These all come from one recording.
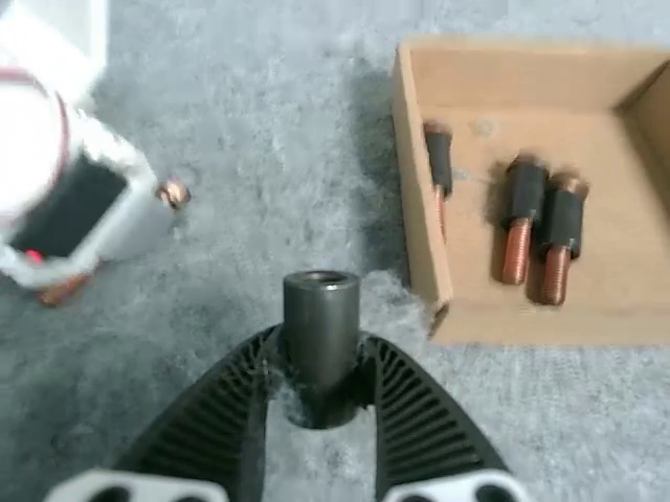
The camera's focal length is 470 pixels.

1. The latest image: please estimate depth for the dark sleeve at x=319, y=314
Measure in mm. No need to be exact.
I'd estimate 108 millimetres.
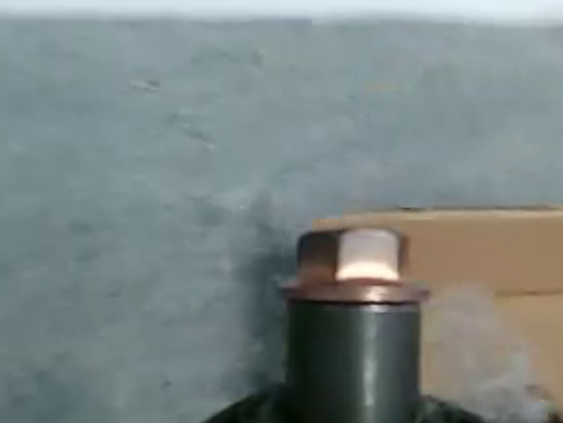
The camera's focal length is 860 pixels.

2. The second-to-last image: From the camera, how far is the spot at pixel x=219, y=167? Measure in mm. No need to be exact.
Estimated at 239 millimetres.
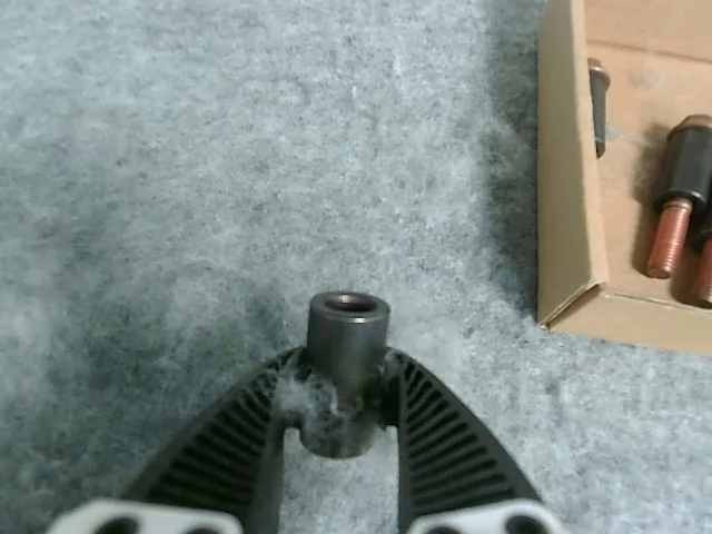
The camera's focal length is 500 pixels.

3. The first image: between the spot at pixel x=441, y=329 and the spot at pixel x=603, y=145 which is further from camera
The spot at pixel x=603, y=145 is further.
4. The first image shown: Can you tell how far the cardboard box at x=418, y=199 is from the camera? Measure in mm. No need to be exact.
The camera is 195 millimetres from the cardboard box at x=418, y=199.
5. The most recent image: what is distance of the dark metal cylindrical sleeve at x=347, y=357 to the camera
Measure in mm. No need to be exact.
The depth is 109 millimetres.
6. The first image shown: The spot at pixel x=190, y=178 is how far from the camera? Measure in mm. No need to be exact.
It's roughly 234 millimetres from the lens.
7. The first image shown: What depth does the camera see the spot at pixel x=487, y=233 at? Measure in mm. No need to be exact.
Maybe 232 millimetres.
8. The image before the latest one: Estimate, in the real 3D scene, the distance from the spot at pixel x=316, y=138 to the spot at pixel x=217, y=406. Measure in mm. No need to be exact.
154 millimetres or so.
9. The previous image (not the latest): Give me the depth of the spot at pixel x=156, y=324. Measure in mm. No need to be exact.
Looks like 305 millimetres.
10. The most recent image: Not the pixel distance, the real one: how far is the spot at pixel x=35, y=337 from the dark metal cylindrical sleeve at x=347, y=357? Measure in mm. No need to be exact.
113 millimetres or so.
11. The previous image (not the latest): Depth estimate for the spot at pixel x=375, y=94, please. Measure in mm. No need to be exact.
Around 425 millimetres.
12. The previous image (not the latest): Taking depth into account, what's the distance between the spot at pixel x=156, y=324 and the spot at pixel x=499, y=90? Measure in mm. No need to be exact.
I get 228 millimetres.
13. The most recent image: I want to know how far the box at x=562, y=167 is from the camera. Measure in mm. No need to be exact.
It's about 179 millimetres away.
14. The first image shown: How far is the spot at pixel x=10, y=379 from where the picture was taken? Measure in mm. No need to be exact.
The depth is 172 millimetres.
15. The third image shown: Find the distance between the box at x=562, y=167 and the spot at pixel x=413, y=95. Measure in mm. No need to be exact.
They're about 77 millimetres apart.
